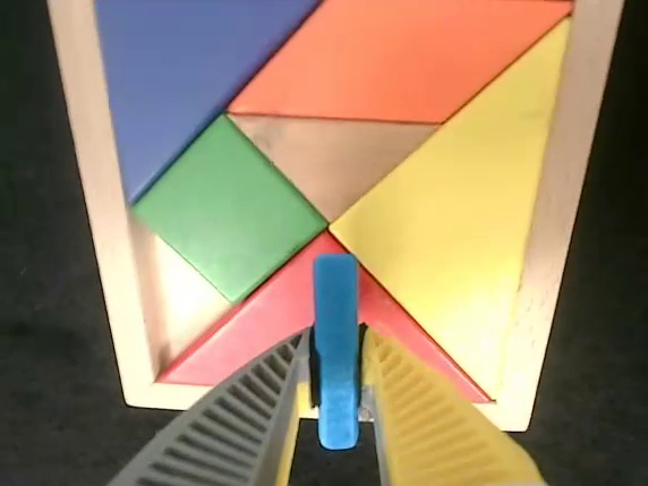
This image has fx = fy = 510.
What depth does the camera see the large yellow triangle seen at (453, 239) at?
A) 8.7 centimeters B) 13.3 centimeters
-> B
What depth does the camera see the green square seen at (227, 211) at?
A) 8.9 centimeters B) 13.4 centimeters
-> B
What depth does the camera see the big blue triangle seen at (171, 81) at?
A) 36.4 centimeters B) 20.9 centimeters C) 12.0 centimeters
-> C
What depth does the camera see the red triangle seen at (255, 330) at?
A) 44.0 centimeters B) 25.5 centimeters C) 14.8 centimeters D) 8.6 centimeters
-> C
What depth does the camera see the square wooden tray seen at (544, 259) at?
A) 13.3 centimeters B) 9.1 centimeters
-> A
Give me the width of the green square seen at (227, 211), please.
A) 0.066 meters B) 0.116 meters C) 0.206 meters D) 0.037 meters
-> D
